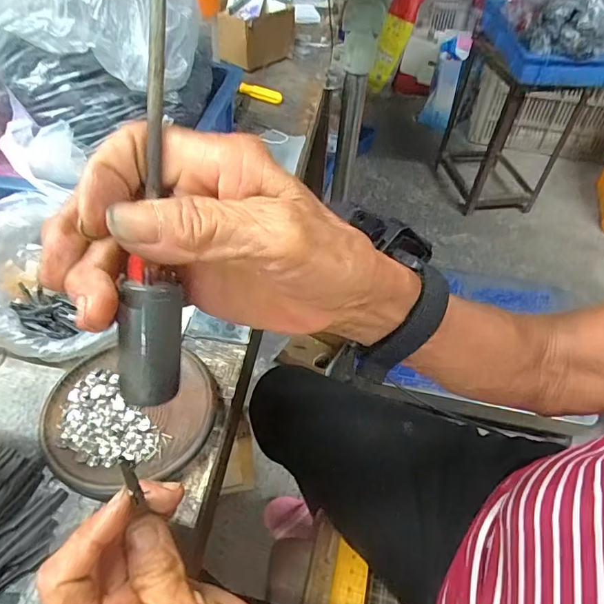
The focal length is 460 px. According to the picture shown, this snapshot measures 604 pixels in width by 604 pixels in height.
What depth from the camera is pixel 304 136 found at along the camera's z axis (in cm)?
59.6

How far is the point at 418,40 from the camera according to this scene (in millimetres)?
2087

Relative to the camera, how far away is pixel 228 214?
153 millimetres

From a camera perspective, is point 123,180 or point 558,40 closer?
point 123,180

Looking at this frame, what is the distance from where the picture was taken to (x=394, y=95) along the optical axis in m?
2.185

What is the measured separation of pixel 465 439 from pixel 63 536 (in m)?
0.341

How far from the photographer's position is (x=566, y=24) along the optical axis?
1101mm

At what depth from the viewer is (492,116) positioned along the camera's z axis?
183.6cm

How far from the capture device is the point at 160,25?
0.485 feet

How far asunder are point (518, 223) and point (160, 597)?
5.317ft

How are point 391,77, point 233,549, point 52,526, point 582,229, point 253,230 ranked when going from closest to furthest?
point 253,230
point 52,526
point 233,549
point 582,229
point 391,77

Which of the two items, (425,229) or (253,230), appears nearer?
(253,230)

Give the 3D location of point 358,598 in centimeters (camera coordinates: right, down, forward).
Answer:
(5.1, 26.9, 41.0)

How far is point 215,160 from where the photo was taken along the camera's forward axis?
16.0cm

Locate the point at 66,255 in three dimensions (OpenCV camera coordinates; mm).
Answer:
(-80, -16, 154)

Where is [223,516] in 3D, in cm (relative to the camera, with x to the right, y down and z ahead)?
(-15.2, 41.7, 87.3)

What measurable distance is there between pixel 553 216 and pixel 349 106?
111.9 centimetres

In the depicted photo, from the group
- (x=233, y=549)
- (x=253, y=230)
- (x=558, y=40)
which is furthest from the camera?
(x=558, y=40)

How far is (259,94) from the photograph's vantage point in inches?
25.92

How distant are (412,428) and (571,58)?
1123mm

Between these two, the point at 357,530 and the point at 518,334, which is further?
the point at 357,530

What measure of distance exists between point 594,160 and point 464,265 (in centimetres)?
84.2

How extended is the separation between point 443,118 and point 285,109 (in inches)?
64.83
